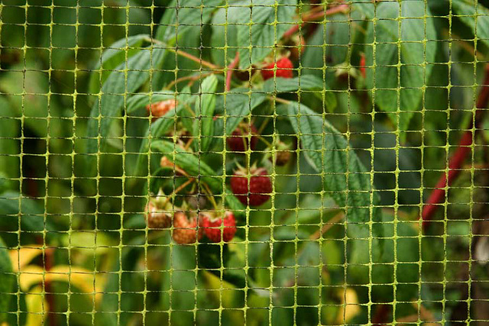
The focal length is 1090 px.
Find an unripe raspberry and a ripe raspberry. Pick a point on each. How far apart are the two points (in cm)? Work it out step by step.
Unripe raspberry: at (185, 229), depth ≈ 49.0 cm
Ripe raspberry: at (254, 186), depth ≈ 49.8 cm
Difference across the image ≈ 3.7 cm
Depth difference = 49.8 - 49.0 = 0.8 cm
Total distance = sqrt(difference across the image^2 + depth difference^2) = sqrt(3.7^2 + 0.8^2) = 3.8 cm
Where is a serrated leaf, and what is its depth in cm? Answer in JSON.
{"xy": [118, 94], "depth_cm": 48.9}
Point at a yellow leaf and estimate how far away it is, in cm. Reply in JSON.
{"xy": [60, 275], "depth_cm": 65.2}
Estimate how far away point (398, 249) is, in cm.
54.6
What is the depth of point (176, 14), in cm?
50.5
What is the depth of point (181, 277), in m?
0.577
